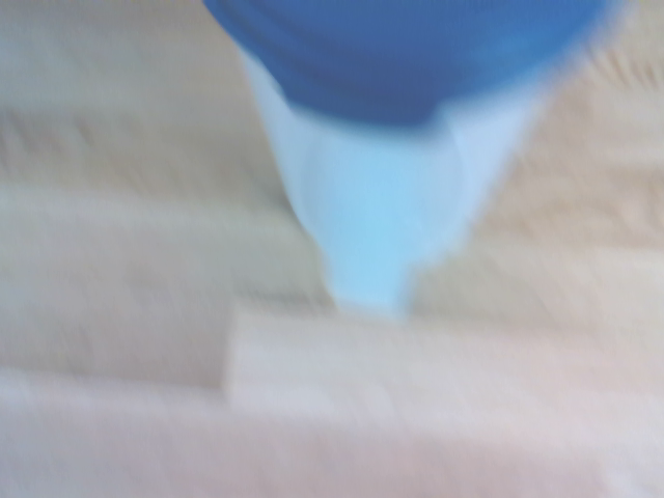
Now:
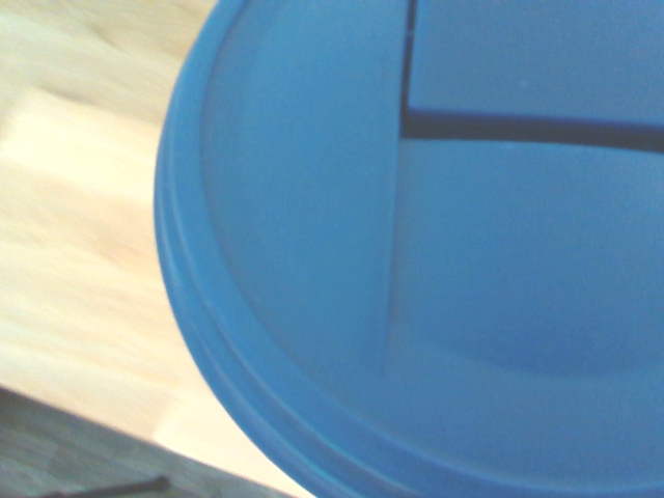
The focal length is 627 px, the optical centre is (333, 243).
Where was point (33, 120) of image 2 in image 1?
[286, 362]
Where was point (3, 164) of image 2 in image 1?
[265, 431]
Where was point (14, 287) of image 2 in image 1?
out of view
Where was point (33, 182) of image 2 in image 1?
[313, 447]
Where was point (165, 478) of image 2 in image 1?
out of view
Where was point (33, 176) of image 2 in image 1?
[311, 439]
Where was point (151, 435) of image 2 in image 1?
out of view
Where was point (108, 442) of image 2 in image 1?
out of view
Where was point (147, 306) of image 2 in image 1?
out of view
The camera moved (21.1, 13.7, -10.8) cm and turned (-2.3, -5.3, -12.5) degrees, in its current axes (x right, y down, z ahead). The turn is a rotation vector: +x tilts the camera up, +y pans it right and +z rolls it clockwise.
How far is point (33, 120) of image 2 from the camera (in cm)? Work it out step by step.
In image 1: (286, 362)
Lens distortion: small
With the camera's turn undone = (286, 362) rotated by (2.3, 5.3, 12.5) degrees = (322, 329)
Parallax in x = 322 − 33 = 289 px
Pixels from centre = 322 − 333 = -11 px
Depth = (focal length × move right − pixels from centre × move ahead) / parallax = (627 × 21.1 − (-11) × (-10.8)) / 289 = (13229.7 − 118.8) / 289 = 13110.9 / 289 = 45.4 cm
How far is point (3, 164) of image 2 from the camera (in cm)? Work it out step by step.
In image 1: (265, 431)
Lens distortion: small
With the camera's turn undone = (265, 431) rotated by (2.3, 5.3, 12.5) degrees = (288, 390)
Parallax in x = 288 − 3 = 285 px
Pixels from centre = 288 − 333 = -45 px
Depth = (focal length × move right − pixels from centre × move ahead) / parallax = (627 × 21.1 − (-45) × (-10.8)) / 285 = (13229.7 − 486) / 285 = 12743.7 / 285 = 44.7 cm
